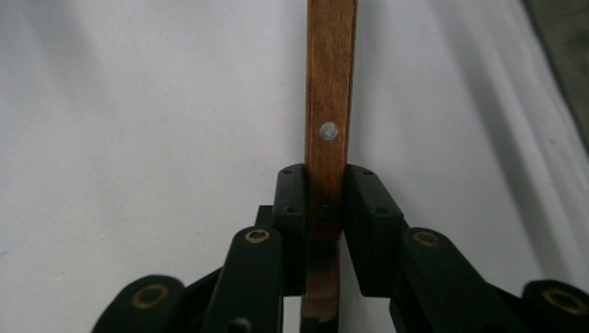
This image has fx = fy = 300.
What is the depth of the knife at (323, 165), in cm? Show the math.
Actual size ~ 1.1 cm
Edge pixels: (306, 165), (344, 166)
Size in pixels = sqrt((344 - 306)**2 + (166 - 165)**2) = 38 px
Distance = focal length * actual size / size in pixels = 300 * 1.1 / 38 = 8.7 cm
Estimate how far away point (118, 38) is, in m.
0.124
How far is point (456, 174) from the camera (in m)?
0.113
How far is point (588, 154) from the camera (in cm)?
10.6
